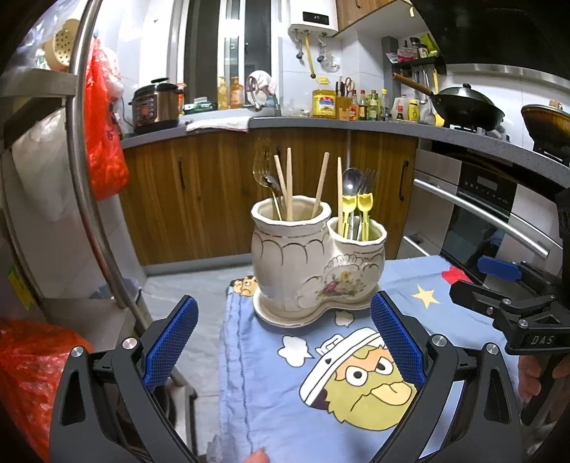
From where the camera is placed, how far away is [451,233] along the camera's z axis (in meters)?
0.531

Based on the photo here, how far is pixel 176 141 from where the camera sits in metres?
0.836

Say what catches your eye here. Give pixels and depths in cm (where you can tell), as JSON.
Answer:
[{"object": "fork", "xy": [260, 164]}, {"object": "cream ceramic utensil holder", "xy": [314, 264], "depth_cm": 22.1}, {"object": "pressure cooker", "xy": [157, 106], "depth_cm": 80.1}, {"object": "wok", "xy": [467, 106]}]

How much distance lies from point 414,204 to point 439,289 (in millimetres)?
454

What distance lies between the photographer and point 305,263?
0.712 ft

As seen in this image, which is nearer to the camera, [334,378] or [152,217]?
[334,378]

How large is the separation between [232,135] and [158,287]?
0.893 metres

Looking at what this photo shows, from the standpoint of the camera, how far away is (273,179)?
26.1 cm

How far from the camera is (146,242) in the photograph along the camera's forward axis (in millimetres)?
1013

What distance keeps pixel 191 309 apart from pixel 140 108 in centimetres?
114.2

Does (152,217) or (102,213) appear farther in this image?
(152,217)

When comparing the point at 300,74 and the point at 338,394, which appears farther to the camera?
the point at 300,74

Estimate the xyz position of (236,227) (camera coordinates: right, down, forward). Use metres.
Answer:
(-0.255, -0.043, 1.110)

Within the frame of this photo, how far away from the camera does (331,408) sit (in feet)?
0.558

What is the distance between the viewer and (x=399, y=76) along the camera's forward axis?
1.817 ft

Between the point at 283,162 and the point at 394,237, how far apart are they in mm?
613

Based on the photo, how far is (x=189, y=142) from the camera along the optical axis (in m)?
0.856

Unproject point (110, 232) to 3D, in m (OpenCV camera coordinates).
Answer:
(-0.797, -0.015, 0.767)
